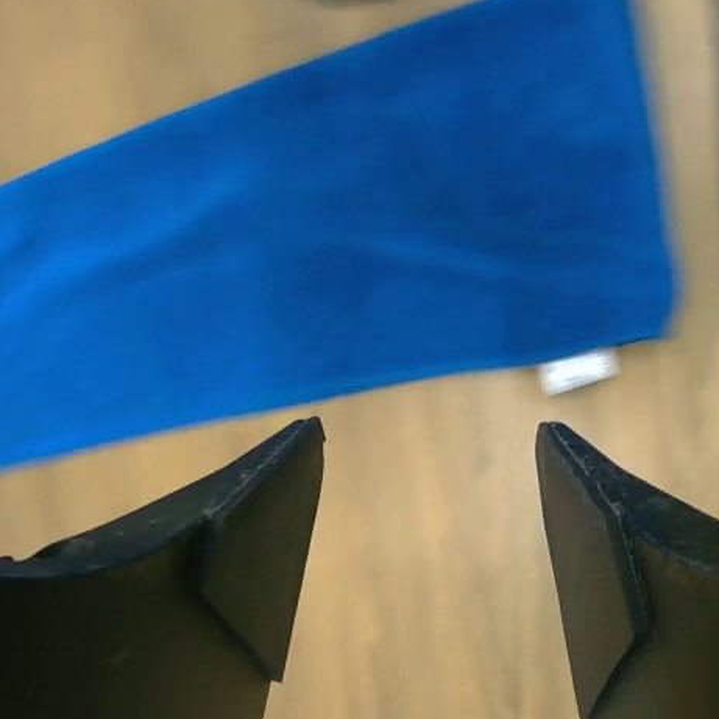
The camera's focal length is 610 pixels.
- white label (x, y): column 577, row 371
